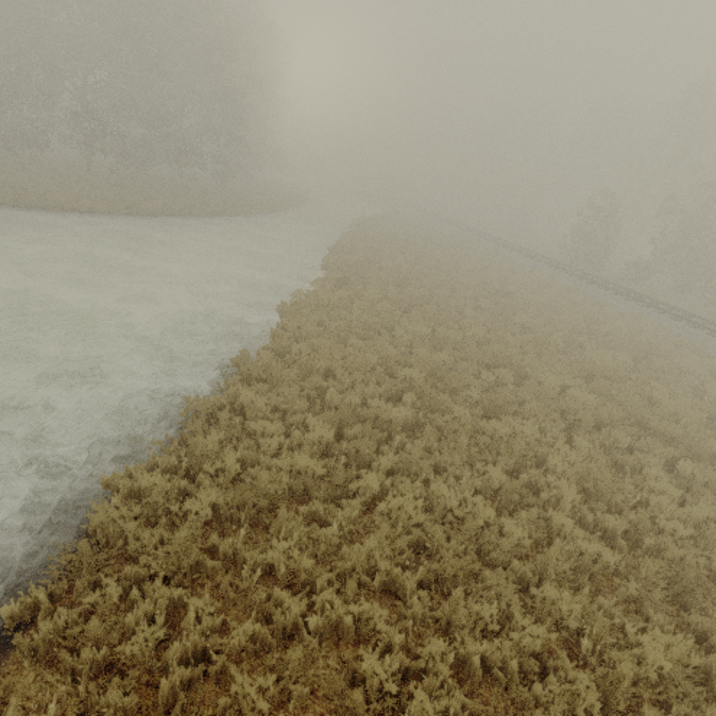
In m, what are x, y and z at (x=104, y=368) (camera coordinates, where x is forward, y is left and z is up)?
(10.09, 5.62, -0.21)

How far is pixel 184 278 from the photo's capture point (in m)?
17.3

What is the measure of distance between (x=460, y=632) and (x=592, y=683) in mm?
1298

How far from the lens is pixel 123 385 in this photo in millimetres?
9483

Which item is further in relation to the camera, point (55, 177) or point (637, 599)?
point (55, 177)

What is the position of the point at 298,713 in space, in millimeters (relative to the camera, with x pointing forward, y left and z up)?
(4469, 570, -3359)

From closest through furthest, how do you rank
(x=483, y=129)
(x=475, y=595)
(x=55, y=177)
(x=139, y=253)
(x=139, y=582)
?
1. (x=139, y=582)
2. (x=475, y=595)
3. (x=139, y=253)
4. (x=55, y=177)
5. (x=483, y=129)

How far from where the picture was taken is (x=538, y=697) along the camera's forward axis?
4.92 meters

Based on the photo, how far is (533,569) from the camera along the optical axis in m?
6.41

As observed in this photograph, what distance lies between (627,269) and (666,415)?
78.3 feet

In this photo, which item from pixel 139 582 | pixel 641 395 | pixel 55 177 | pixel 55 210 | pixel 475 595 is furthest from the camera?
pixel 55 177

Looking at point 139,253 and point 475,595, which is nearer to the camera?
point 475,595

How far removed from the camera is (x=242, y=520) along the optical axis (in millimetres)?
5741

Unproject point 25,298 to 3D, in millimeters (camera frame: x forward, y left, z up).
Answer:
(12857, 9501, 1702)

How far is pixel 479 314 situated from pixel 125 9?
3082 cm

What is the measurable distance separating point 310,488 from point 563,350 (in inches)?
472

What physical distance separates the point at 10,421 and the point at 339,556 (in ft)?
20.4

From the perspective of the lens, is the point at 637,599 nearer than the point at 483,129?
Yes

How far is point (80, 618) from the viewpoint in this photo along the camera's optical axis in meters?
4.79
